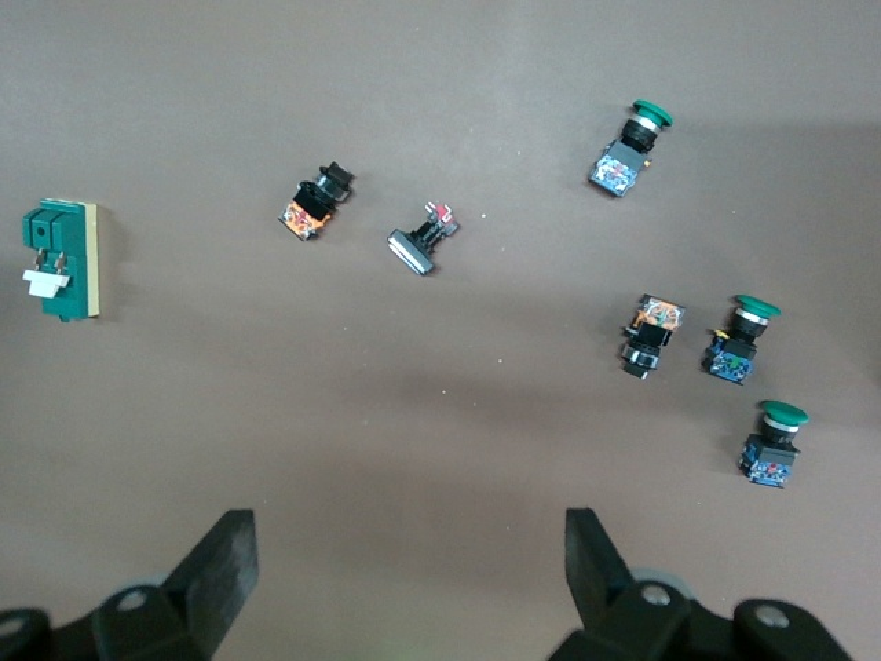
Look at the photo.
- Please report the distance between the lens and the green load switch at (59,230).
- 52.0 cm.
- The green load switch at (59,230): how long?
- 12.4 cm.
